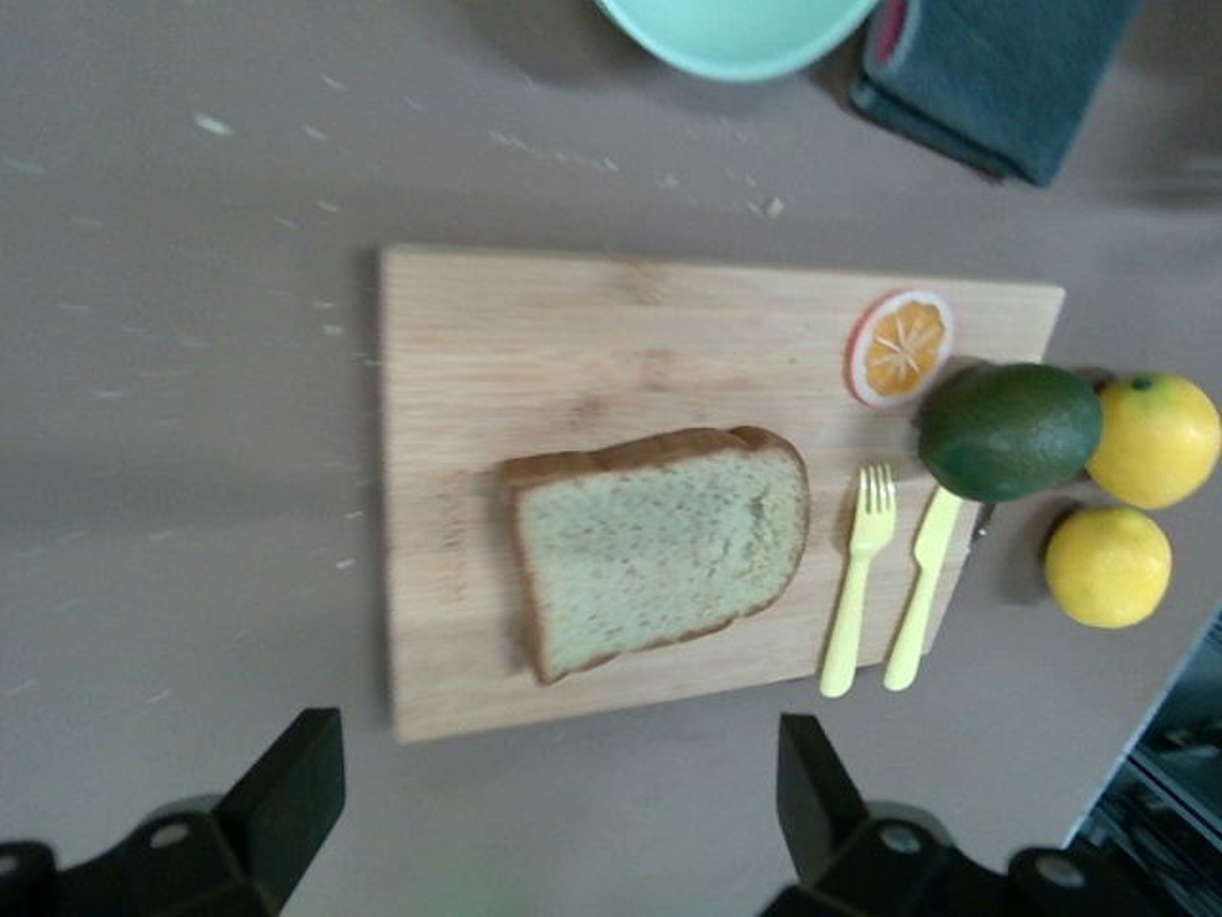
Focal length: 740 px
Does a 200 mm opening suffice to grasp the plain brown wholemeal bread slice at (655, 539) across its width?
Yep
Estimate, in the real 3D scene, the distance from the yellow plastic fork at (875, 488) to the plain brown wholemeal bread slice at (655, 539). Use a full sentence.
distance from the yellow plastic fork at (875, 488) to the plain brown wholemeal bread slice at (655, 539) is roughly 126 mm
